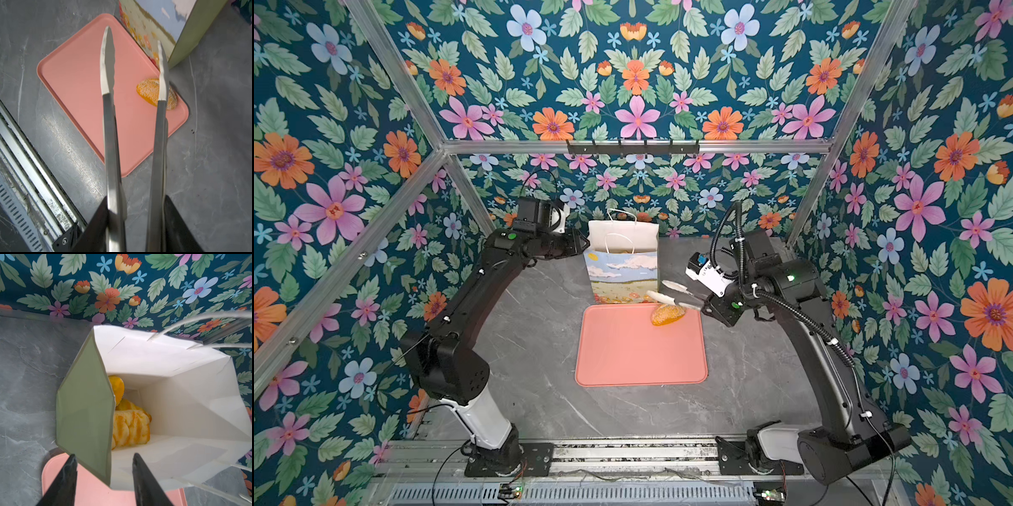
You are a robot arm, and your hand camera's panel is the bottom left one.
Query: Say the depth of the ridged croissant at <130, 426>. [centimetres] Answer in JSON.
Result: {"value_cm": 26.4}
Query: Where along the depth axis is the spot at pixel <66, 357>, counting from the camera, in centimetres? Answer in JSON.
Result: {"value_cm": 36.4}
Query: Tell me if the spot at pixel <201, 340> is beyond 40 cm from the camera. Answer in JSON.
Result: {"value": true}
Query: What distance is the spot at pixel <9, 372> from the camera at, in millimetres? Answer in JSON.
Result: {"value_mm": 283}
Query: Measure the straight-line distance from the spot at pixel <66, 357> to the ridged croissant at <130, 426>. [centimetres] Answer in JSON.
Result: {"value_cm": 24.0}
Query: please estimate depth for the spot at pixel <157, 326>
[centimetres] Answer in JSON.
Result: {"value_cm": 58.4}
